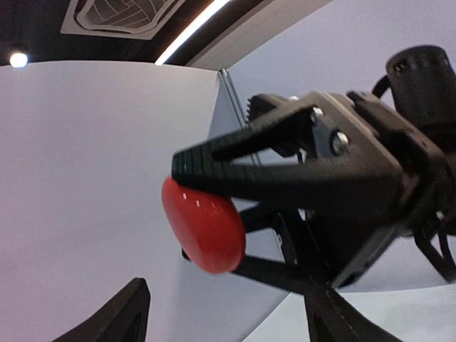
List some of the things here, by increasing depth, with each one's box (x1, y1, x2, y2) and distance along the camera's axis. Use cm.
ceiling air conditioner: [61, 0, 185, 40]; 171.5 cm
linear ceiling light: [155, 0, 230, 66]; 189.4 cm

